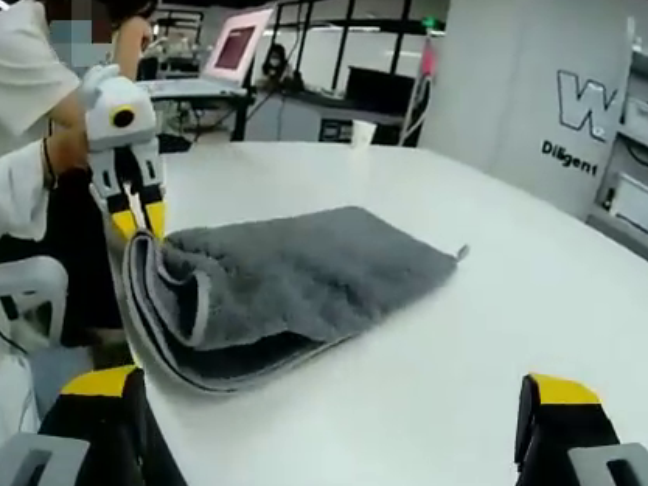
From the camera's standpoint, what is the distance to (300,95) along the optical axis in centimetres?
266.9

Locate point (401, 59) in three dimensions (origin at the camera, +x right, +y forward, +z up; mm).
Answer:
(948, 3430, 2203)

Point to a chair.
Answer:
(10,283)

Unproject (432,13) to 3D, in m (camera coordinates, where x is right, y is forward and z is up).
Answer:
(1.275, 2.949, 2.640)

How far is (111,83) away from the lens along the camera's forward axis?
0.822 ft

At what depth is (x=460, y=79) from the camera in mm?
2422

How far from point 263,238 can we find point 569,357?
0.38m

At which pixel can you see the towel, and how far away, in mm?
(305, 275), 311 mm

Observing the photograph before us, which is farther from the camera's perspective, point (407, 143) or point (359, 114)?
point (407, 143)

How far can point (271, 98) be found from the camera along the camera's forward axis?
2.57m

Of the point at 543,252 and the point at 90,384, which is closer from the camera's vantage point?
the point at 90,384

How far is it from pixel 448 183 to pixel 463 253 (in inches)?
17.46

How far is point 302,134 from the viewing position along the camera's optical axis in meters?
2.41

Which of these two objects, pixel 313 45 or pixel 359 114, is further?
pixel 313 45

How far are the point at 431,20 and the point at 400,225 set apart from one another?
370.1 centimetres

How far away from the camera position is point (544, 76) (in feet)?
6.51

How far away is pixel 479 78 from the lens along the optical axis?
91.42 inches

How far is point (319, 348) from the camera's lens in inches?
9.55

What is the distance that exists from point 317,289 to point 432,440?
0.545ft
